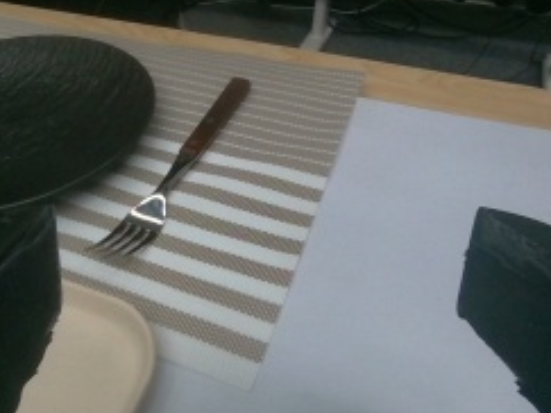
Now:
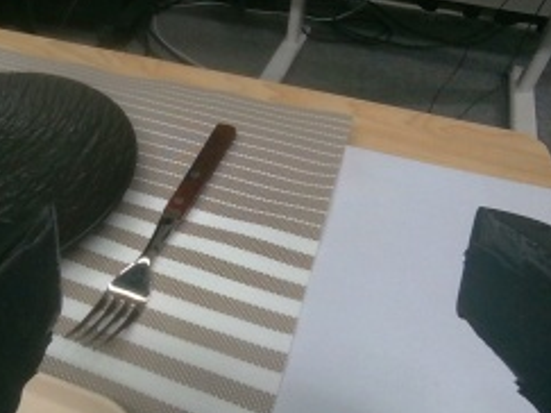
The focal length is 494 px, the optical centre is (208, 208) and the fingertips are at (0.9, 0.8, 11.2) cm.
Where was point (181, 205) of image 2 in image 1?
[196, 147]
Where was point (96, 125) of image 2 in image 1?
[117, 80]
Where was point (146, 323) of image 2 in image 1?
[160, 246]
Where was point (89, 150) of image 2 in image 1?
[111, 101]
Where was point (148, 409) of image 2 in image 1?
[161, 314]
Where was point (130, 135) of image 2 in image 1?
[149, 87]
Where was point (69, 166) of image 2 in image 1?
[92, 115]
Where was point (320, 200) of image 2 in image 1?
[330, 143]
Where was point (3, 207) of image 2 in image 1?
[31, 149]
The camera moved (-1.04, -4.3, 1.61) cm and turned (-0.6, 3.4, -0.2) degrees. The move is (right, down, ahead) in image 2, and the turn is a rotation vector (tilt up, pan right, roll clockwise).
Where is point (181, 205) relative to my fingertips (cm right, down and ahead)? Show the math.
Same point in image 1: (196, 147)
Lens distortion: small
Corrected for the turn = (196, 147) rotated by (0.6, -3.4, 0.2) degrees = (167, 141)
Shift in y = 141 - 205 = -64 px
Pixels from centre = 141 - 208 = -67 px
Depth = (focal length * move down - pixels from centre * move ahead) / shift = (494 * (-4.3) - (-67) * 1.61) / (-64) = (-2124.2 - (-107.87)) / (-64) = -2016.33 / (-64) = 31.5 cm
Right of the camera = (x - centre x) * depth / focal length = (181 - 208) * 31.5 / 494 = -1.7 cm
Down from the camera = (y - centre y) * depth / focal length = (205 - 208) * 31.5 / 494 = -0.2 cm
Offset = (right, down, depth) - fingertips = (-1.7, -0.2, 31.5) - (0.9, 0.8, 11.2) = (-2.6, -1.0, 20.3) cm
Would closing now pinch that exact spot? no
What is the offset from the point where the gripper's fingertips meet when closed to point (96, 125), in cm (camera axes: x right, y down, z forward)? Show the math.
Same point in image 1: (117, 80)
Lens distortion: small
Corrected for the turn = (117, 80) rotated by (0.6, -3.4, 0.2) degrees = (86, 72)
Shift in y = 72 - 125 = -53 px
Pixels from centre = 72 - 208 = -136 px
Depth = (focal length * move down - pixels from centre * move ahead) / shift = (494 * (-4.3) - (-136) * 1.61) / (-53) = (-2124.2 - (-218.96)) / (-53) = -1905.24 / (-53) = 35.9 cm
Right of the camera = (x - centre x) * depth / focal length = (96 - 208) * 35.9 / 494 = -8.1 cm
Down from the camera = (y - centre y) * depth / focal length = (125 - 208) * 35.9 / 494 = -6.0 cm
Offset = (right, down, depth) - fingertips = (-8.1, -6.0, 35.9) - (0.9, 0.8, 11.2) = (-9.0, -6.8, 24.7) cm
Would closing now pinch that exact spot? no
